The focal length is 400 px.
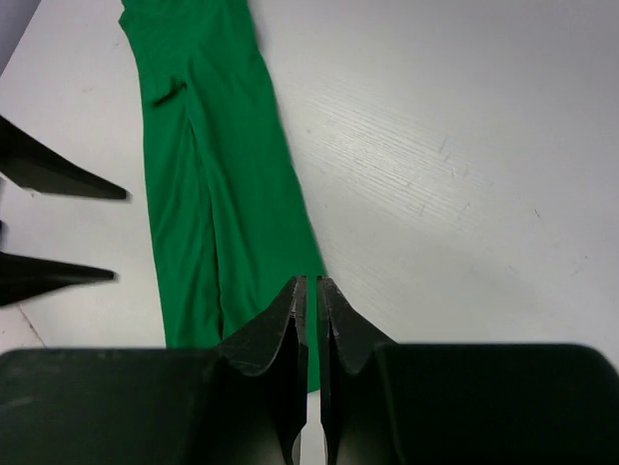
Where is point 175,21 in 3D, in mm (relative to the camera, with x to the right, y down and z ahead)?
(-189, -297, 548)

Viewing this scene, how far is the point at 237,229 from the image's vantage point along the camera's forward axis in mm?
428

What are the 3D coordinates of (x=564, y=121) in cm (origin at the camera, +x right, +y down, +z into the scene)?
(21.4, -9.3, 32.6)

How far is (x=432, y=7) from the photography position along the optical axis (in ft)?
1.300

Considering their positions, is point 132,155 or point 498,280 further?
point 132,155

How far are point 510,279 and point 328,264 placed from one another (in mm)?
159

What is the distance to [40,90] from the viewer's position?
666 mm

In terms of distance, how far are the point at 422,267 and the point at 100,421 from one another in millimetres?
339

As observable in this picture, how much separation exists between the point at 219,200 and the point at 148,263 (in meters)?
0.127

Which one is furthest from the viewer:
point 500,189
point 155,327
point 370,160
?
point 155,327

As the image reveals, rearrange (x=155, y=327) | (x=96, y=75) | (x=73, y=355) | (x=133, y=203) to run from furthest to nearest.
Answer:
(x=96, y=75)
(x=133, y=203)
(x=155, y=327)
(x=73, y=355)

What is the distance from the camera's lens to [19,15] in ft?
2.466

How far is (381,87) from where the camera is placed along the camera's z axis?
1.314ft

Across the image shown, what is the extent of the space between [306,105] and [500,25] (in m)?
0.203

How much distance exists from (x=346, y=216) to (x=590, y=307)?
0.692 ft

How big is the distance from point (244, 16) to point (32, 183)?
1.116 feet

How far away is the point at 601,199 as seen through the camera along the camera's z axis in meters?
0.303

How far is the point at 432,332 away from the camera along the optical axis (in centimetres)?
33.4

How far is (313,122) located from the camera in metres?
0.424

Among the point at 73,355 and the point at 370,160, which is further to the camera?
the point at 370,160

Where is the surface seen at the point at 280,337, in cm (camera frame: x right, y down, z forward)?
(-0.7, 2.3, 8.7)

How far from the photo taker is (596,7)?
0.334 meters

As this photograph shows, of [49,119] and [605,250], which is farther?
[49,119]
